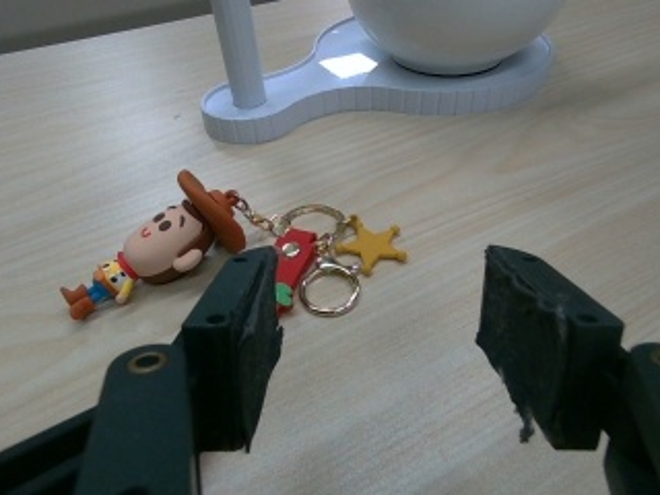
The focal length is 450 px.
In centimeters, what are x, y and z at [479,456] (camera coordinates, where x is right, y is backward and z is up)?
(4.2, -12.5, -5.9)

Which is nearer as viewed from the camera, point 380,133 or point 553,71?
point 380,133

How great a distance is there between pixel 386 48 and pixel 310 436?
0.226 meters

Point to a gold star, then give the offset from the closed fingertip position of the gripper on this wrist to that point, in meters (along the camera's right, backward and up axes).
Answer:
[372, 246], offset (0.004, -0.073, 0.008)

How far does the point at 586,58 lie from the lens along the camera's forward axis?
0.319m

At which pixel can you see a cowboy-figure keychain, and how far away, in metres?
(163, 242), 0.172 metres

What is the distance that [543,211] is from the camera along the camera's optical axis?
0.654 feet

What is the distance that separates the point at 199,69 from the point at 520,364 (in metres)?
0.331

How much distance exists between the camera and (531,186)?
21.3 centimetres

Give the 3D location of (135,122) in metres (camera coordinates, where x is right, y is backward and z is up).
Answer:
(-0.122, -0.284, 0.078)

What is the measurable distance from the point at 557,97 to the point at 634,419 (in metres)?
0.267

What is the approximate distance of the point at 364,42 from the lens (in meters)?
0.318

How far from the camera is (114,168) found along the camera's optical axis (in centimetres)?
24.7

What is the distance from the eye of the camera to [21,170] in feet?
0.819

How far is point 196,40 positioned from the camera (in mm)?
390

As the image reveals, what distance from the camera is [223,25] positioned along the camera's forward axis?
0.233 m

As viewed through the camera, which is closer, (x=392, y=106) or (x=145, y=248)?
(x=145, y=248)

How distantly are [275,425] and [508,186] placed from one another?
0.505ft

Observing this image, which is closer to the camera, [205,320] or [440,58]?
[205,320]
